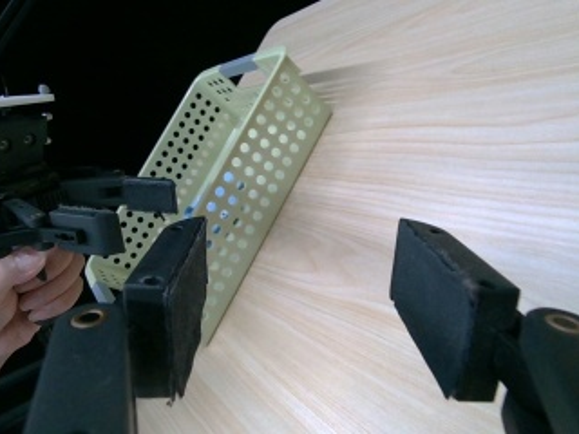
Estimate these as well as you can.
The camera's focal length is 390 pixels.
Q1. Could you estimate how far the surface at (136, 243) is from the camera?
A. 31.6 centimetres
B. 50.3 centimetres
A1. B. 50.3 centimetres

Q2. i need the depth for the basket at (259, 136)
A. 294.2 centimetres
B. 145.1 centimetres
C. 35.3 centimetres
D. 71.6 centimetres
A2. C. 35.3 centimetres

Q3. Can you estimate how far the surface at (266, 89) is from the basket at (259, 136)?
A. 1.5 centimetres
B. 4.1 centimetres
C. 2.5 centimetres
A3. B. 4.1 centimetres

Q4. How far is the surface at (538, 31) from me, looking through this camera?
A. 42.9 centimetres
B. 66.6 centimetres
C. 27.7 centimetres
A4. C. 27.7 centimetres

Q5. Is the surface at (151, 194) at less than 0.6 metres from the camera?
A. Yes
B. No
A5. A. Yes

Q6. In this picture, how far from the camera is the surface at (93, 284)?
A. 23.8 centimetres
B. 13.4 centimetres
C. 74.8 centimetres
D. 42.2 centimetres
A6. D. 42.2 centimetres

